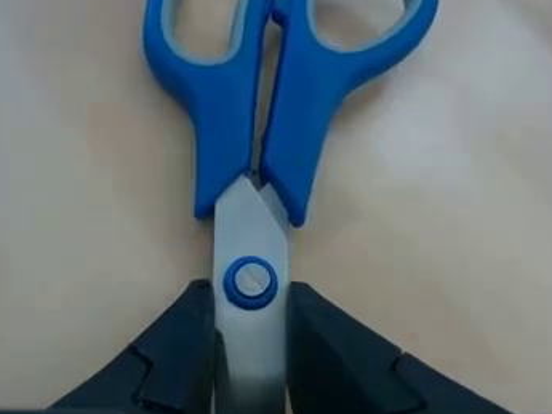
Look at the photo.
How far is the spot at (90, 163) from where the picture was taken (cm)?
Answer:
around 10.1 cm
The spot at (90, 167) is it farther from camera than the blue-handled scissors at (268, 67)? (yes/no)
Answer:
no
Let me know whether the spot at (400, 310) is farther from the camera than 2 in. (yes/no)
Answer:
yes
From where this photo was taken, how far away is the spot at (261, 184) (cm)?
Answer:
around 10.8 cm
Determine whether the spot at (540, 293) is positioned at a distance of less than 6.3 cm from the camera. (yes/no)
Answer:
no
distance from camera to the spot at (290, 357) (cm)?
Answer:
around 9.1 cm
